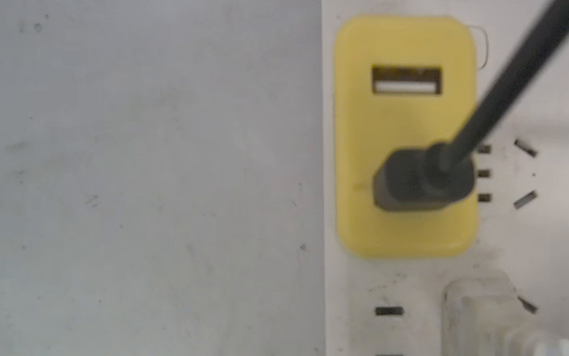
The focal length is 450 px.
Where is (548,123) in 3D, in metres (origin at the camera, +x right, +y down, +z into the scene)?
(0.071, -0.014, 0.112)

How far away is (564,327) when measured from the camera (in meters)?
0.10

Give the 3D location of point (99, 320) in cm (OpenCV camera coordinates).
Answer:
(-5.6, 4.2, 14.8)

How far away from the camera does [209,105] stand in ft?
0.50

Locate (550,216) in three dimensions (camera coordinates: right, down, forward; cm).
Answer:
(7.1, 0.9, 10.9)

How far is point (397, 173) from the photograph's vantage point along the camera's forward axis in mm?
88

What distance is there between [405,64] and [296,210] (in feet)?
0.19

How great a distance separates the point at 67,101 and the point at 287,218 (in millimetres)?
74

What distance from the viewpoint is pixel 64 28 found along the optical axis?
15.8 cm

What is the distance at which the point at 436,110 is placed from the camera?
10.0 centimetres

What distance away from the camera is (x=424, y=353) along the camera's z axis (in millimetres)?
107

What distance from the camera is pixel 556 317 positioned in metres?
0.10

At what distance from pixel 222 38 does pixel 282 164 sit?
0.132 ft

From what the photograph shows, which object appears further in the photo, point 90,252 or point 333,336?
point 90,252

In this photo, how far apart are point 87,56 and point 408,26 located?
100 mm

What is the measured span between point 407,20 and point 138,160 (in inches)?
3.57

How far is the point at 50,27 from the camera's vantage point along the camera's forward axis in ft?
0.52

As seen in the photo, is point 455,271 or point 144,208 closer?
point 455,271

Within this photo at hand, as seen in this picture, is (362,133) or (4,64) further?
(4,64)

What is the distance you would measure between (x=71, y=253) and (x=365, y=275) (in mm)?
94

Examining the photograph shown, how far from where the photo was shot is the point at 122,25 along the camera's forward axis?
0.16 metres
